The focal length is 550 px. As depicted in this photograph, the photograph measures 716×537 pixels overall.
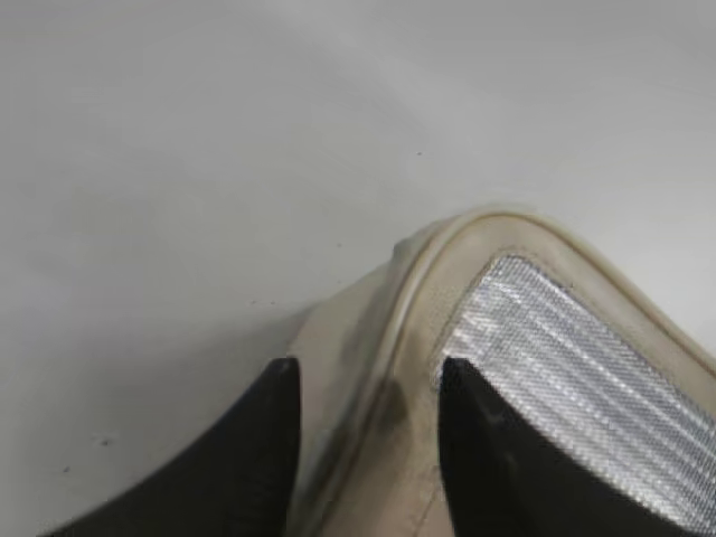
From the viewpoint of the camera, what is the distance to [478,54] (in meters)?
0.356

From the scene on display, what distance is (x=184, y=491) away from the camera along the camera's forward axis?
0.071m

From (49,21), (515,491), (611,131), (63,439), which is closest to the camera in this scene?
(515,491)

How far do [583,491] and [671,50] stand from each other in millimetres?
407

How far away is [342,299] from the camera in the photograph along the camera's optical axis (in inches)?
11.68

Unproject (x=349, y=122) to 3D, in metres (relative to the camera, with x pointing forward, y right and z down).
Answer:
(0.328, -0.005, -0.076)

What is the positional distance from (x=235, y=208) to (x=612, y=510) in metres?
0.261

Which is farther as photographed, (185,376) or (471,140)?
(471,140)

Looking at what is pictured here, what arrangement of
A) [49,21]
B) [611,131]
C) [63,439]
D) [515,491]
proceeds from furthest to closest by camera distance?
[611,131] > [49,21] > [63,439] > [515,491]

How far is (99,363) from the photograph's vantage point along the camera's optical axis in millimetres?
272

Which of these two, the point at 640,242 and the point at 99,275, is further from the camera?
the point at 640,242

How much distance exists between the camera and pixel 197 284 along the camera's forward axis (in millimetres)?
288

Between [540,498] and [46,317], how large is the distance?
26.9cm

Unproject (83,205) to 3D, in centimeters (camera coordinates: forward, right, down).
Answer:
(28.8, -14.3, -2.3)

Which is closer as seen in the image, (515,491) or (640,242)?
(515,491)

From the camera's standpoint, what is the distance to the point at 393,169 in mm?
325

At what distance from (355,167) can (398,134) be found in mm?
35

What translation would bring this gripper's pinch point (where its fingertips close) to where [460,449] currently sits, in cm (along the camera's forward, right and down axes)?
(-2.0, 1.6, 0.5)

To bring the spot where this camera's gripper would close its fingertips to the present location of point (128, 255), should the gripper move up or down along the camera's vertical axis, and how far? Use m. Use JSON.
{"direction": "up", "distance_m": 0.029}

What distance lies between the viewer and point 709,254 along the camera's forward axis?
35.1 centimetres

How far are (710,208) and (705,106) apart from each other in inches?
2.95

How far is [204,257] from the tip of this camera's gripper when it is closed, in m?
0.193

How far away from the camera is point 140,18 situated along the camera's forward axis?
0.320 m

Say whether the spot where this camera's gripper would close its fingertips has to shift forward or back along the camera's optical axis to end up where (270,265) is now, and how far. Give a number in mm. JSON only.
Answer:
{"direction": "forward", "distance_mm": 178}

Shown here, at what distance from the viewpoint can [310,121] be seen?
0.323m

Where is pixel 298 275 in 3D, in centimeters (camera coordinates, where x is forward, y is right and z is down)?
(30.0, -3.3, 1.4)

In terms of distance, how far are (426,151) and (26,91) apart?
22.4 cm
